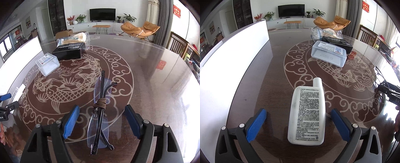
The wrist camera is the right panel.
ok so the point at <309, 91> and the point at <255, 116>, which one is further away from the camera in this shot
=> The point at <309, 91> sits farther back.
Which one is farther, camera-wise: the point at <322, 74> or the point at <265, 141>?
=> The point at <322, 74>.
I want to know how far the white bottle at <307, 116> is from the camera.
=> Somewhere near 0.097 m.
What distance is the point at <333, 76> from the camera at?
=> Estimated at 0.158 m.
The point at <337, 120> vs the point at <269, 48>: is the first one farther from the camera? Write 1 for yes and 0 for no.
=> 0
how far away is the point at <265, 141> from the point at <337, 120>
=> ~0.109 m
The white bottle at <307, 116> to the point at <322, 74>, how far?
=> The distance is about 0.102 m.
